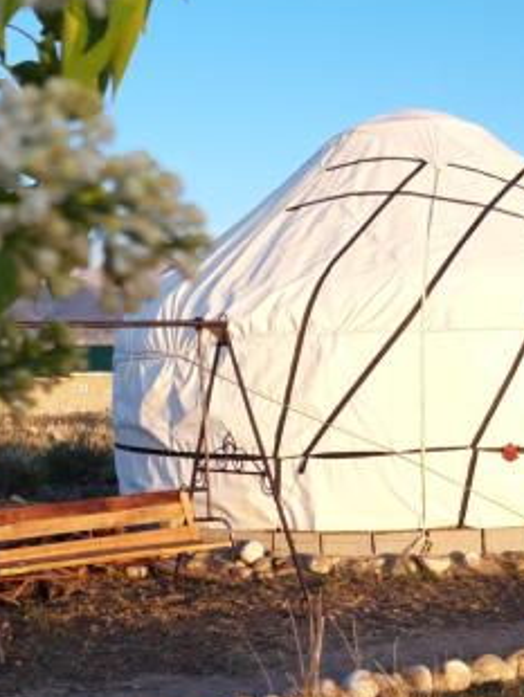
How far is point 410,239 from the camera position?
12.2 m

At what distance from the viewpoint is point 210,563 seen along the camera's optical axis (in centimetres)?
1071

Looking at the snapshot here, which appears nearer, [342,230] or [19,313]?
[19,313]

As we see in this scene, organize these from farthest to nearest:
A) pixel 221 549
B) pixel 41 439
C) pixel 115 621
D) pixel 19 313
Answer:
pixel 41 439 > pixel 221 549 > pixel 115 621 > pixel 19 313

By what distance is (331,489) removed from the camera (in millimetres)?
11437

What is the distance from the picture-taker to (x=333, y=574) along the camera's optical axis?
10.4 meters

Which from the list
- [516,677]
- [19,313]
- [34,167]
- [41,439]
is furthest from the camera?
[41,439]

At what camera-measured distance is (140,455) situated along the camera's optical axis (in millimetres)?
12777

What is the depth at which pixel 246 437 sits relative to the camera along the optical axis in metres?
11.8

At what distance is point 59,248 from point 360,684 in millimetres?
5833

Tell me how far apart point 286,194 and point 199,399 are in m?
2.56

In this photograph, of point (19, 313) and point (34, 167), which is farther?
point (19, 313)

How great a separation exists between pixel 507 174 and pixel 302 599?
5321 millimetres

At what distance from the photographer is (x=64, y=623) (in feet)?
28.2

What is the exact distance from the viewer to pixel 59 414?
101ft

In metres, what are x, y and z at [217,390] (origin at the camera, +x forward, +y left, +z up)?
(12.04, 0.37, -0.34)

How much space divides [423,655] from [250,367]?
449 centimetres

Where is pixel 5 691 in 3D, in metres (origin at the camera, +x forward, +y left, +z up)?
(6.97, 1.22, -1.64)

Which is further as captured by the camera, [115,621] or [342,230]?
[342,230]

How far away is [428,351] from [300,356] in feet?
3.27

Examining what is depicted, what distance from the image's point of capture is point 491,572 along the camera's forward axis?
1050 centimetres

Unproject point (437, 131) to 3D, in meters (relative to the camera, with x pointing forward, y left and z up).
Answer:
(13.74, -1.60, 1.98)

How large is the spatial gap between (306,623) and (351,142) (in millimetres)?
6471
